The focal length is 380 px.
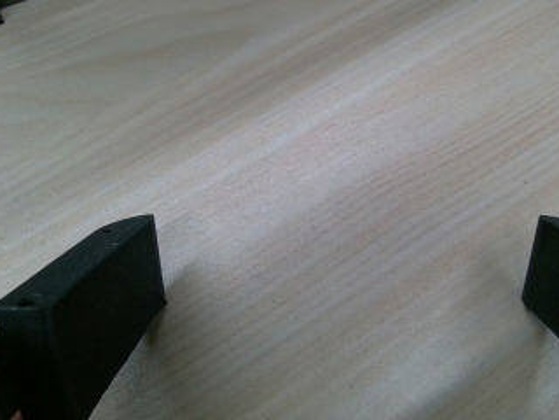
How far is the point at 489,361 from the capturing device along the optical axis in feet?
0.398

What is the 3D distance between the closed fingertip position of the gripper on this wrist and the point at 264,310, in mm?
43

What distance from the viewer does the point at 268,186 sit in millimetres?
161

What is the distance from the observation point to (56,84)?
7.65 inches

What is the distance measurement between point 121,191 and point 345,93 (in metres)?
0.110

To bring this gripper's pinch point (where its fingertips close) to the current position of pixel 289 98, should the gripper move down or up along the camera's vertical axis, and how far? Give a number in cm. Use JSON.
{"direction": "up", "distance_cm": 6.1}

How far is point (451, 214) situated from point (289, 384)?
90 millimetres

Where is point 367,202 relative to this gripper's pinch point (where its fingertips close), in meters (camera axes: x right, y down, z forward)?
(0.018, -0.011, 0.042)

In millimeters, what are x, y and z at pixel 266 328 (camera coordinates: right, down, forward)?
(-4, 41, 133)

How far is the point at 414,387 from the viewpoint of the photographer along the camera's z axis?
0.393ft

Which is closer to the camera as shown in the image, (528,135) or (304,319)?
(304,319)

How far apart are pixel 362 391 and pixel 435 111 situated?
5.06 inches

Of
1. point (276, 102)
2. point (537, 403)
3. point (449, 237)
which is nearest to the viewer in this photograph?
point (537, 403)

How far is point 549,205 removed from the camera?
147 mm

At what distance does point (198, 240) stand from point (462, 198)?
108 mm

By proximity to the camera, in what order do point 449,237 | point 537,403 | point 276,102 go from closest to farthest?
1. point 537,403
2. point 449,237
3. point 276,102

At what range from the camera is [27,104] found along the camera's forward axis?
18.9cm

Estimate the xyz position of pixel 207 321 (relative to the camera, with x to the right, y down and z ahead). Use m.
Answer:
(-0.025, 0.039, 0.135)

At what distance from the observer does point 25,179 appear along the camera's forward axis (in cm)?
16.8

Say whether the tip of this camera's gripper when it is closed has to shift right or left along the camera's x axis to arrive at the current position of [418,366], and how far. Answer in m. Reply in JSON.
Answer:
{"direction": "right", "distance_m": 0.028}

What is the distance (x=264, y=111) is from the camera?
178 millimetres

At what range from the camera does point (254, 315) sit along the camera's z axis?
0.442 feet

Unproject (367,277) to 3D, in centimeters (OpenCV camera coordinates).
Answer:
(3.3, 2.5, 13.9)

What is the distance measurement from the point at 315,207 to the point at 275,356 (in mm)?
59

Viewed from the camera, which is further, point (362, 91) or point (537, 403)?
point (362, 91)

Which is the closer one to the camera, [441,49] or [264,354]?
[264,354]

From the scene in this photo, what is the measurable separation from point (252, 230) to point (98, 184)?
7.0 centimetres
